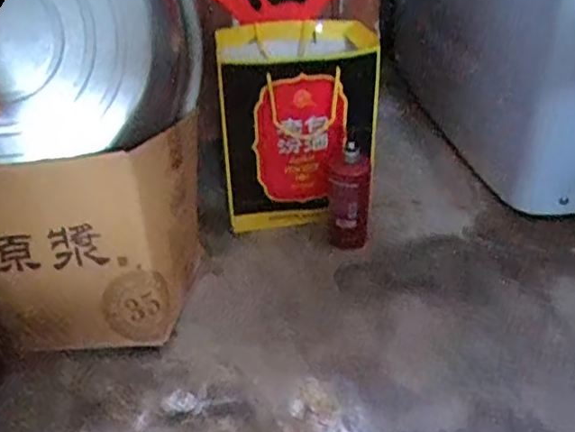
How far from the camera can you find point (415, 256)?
1088 mm

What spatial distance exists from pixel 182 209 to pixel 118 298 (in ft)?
0.579

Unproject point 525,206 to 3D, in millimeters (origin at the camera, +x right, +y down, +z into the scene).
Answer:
(457, -19, 1141)

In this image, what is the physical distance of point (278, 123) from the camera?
3.107ft

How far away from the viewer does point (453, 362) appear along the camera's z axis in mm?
801

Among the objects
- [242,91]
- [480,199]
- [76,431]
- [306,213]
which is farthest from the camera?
[480,199]

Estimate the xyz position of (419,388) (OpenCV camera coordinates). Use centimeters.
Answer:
(17.2, 22.4, 77.5)

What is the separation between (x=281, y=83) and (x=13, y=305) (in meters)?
0.487

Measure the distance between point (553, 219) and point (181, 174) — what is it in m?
0.708

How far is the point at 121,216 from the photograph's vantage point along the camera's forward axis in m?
0.747

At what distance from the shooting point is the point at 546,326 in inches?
35.06

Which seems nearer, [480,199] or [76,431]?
[76,431]

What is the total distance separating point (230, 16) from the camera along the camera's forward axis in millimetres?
988

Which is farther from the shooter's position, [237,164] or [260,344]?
[237,164]

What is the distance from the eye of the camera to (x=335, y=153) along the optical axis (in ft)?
3.205

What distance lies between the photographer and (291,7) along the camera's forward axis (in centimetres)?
108.2

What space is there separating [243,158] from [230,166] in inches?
1.08

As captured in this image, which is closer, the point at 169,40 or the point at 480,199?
the point at 169,40

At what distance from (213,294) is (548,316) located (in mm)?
504

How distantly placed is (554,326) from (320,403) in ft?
1.279

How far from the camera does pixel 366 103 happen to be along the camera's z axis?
103.7cm

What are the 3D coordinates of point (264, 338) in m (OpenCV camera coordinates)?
(-0.033, 0.177, 0.862)

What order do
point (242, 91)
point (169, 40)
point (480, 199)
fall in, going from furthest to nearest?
1. point (480, 199)
2. point (242, 91)
3. point (169, 40)
